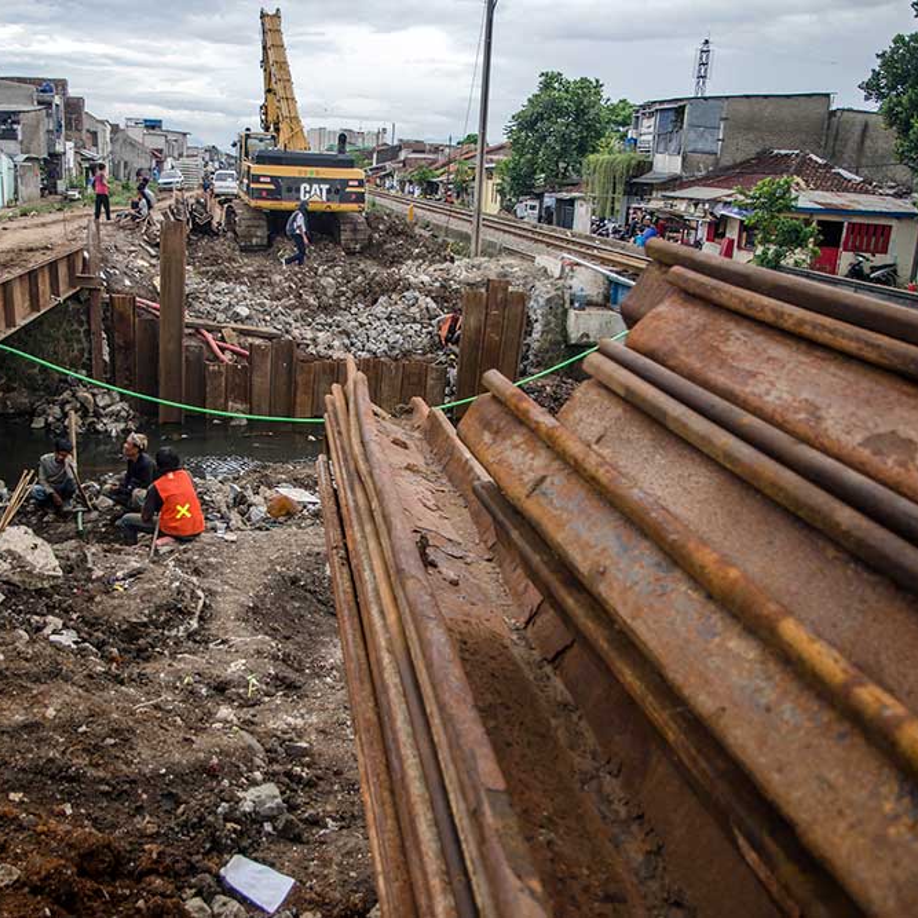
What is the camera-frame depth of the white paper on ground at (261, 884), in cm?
370.3
